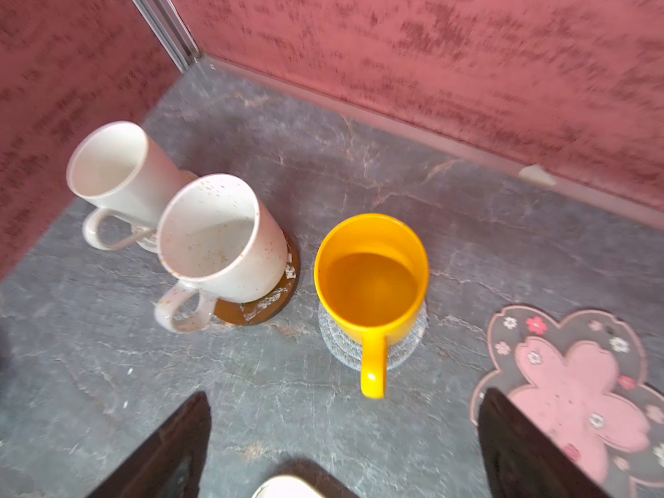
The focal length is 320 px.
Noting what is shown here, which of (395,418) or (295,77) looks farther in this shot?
(295,77)

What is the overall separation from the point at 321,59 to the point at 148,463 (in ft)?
1.412

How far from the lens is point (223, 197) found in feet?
0.995

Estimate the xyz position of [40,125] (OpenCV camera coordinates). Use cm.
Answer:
(-39.5, -15.6, 43.7)

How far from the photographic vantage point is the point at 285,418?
0.999 feet

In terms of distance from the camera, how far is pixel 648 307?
0.918ft

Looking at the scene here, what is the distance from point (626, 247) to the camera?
0.299 metres

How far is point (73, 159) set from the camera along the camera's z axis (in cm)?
31.8

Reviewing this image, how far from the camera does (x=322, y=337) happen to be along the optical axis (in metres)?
0.319

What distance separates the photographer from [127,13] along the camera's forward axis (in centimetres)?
46.4

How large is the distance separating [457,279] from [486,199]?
0.091 meters

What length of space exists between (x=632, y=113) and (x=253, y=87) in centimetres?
43.9

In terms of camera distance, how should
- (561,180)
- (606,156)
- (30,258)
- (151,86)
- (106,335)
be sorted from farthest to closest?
(151,86) > (30,258) > (106,335) > (561,180) > (606,156)

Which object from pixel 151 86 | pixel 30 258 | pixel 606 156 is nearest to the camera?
pixel 606 156

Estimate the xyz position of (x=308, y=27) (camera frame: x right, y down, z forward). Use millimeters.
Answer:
(-27, -244, 368)

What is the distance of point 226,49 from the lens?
1.655 ft

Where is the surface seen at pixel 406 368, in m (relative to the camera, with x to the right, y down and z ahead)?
(0.068, 0.100, 0.300)

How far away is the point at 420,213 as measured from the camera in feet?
1.148

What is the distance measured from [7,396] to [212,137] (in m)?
0.356

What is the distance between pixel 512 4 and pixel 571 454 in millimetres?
328

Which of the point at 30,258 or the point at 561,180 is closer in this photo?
the point at 561,180

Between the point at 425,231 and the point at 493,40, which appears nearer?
the point at 493,40

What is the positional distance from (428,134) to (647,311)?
0.268m
